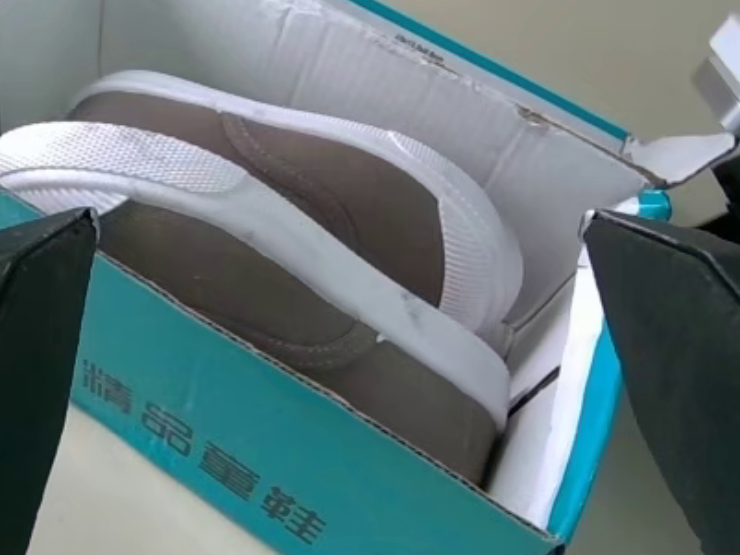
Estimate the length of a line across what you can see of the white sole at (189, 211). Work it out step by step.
True span ≈ 14.0 cm
Opposite edges: (16, 129), (500, 359)
Apparent span = √((500 - 16)² + (359 - 129)²) = 536 px
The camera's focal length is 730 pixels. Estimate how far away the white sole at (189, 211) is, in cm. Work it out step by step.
Distance = focal length · true span / apparent span = 730 · 14.0 / 536 = 19.1 cm
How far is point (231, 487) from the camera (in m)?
0.191
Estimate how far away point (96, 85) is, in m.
0.227
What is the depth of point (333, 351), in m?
0.187
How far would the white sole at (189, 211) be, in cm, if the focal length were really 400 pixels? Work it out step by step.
Distance = focal length · true span / apparent span = 400 · 14.0 / 536 = 10.4 cm
